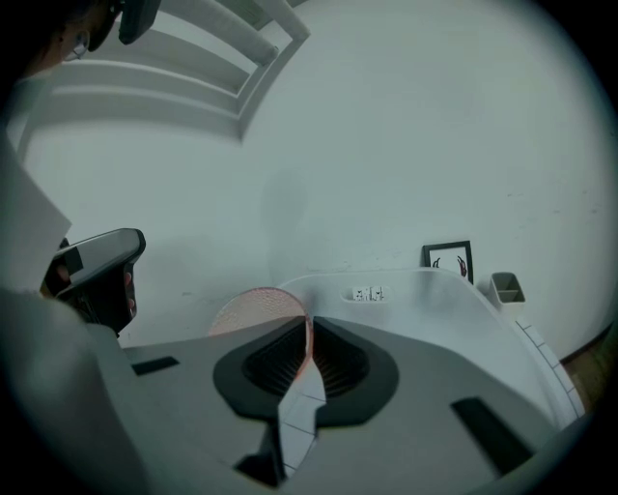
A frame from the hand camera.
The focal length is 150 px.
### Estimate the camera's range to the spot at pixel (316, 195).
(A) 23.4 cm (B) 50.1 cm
(B)

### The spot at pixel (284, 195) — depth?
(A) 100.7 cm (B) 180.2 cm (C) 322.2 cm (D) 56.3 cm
(D)

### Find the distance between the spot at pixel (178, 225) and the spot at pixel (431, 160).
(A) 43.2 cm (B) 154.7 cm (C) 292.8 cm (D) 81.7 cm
(D)

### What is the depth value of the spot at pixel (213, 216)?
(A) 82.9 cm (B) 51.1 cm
(B)

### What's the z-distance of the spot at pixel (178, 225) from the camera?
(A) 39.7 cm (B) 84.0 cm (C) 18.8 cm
(A)

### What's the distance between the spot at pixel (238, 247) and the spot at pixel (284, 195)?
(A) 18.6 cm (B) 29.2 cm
(B)

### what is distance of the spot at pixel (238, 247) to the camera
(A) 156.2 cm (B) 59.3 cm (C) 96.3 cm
(B)

